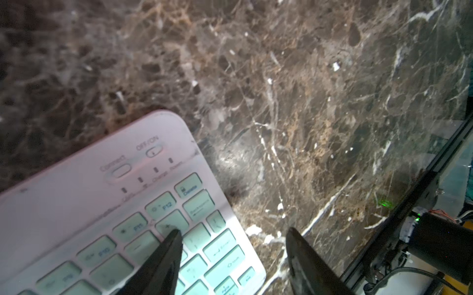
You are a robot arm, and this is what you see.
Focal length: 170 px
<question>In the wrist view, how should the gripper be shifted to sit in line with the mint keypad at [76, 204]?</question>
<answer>Left 7.1 cm, up 3.1 cm.</answer>
